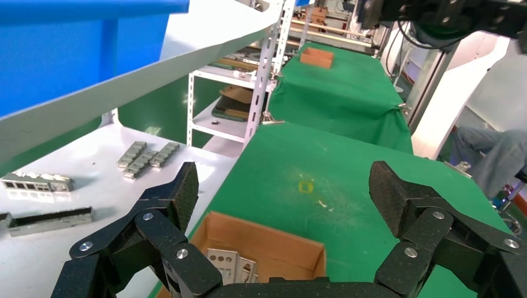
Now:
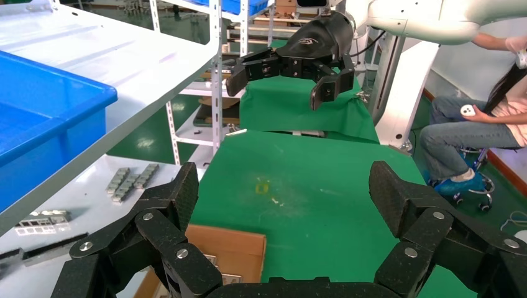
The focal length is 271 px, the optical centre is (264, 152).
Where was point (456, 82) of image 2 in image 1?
[484, 115]
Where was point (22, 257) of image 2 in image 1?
[9, 224]
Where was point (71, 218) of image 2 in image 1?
[73, 187]
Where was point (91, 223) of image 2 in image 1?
[96, 198]
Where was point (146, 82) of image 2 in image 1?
[200, 30]
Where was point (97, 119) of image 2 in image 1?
[157, 26]
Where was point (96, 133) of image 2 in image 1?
[151, 50]
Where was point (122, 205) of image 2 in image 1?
[133, 183]
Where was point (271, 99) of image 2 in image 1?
[304, 97]
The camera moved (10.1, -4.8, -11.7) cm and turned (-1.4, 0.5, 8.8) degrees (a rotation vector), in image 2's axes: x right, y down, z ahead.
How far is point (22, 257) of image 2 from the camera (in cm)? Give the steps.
Match in image 1: (9, 224)
Lens distortion: small
Corrected for the turn = (9, 224) rotated by (1.4, -0.5, -8.8) degrees = (20, 256)
Disparity in x = 20 - 22 = -2 px, too small to triangulate
Estimated depth ~ 60.2 cm
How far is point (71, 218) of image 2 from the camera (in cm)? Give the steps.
Match in image 1: (73, 187)
Lens distortion: small
Corrected for the turn = (73, 187) rotated by (1.4, -0.5, -8.8) degrees = (77, 210)
Disparity in y = 210 - 218 = -8 px, too small to triangulate
Estimated depth ~ 72.8 cm
